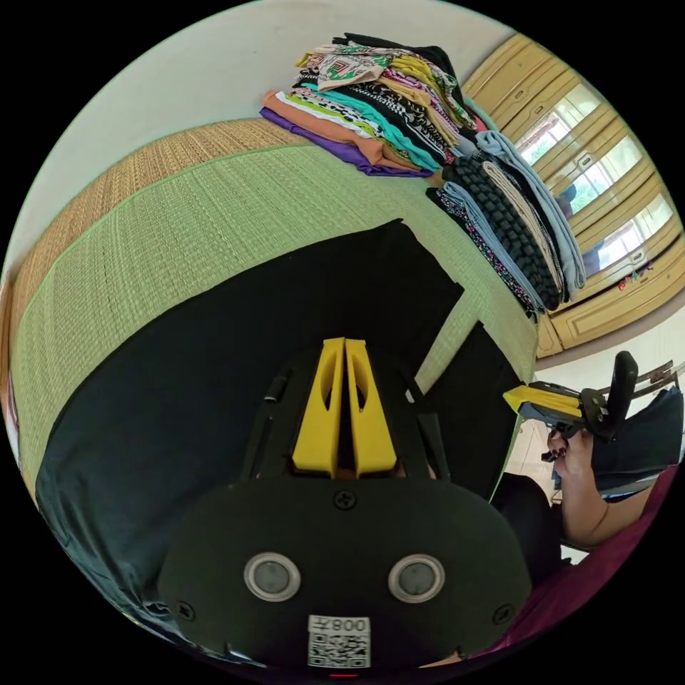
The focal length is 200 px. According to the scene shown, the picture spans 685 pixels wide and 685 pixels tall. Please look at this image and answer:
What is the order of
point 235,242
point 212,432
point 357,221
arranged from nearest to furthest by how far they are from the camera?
1. point 212,432
2. point 235,242
3. point 357,221

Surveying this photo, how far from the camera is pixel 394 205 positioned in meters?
0.37

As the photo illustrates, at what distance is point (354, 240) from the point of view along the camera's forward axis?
0.29 m

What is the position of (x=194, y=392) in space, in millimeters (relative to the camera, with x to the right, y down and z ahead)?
(-148, 42, 160)

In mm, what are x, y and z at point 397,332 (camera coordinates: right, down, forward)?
(70, -24, 267)

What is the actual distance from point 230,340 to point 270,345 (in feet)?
0.14

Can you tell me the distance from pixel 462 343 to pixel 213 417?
0.36m

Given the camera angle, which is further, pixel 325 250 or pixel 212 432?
pixel 325 250

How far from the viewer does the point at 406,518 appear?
42 mm

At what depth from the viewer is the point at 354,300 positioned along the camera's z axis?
25.8cm

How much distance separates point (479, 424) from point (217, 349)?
379 mm

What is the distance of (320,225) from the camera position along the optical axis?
28.3 cm

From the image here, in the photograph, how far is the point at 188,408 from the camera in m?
0.15

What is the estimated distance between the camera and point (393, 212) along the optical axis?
362mm

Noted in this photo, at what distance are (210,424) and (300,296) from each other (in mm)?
170

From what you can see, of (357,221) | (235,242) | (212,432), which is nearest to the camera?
(212,432)

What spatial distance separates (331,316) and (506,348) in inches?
15.63

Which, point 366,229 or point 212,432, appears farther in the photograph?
point 366,229

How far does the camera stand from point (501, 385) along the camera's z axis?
31.5cm

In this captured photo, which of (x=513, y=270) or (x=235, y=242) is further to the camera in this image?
(x=513, y=270)

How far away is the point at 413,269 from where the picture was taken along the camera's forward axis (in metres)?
0.32

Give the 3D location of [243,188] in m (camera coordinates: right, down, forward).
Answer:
(-0.177, -0.280, 0.253)

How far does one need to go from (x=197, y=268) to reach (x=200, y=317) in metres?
0.07
